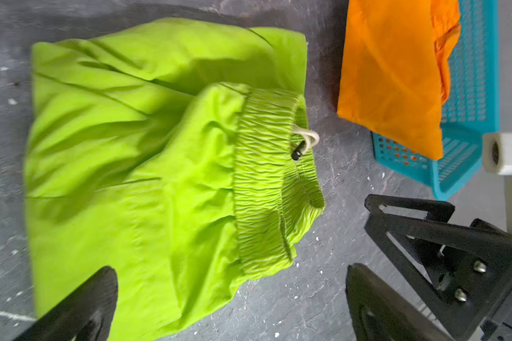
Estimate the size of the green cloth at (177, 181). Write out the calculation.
True size: about 25.2 cm
Opposite edges: (26, 199), (314, 165)
Size in pixels = sqrt((314 - 26)^2 + (199 - 165)^2) = 290 px
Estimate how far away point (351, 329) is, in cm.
43.9
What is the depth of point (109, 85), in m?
0.177
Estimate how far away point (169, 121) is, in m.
0.199
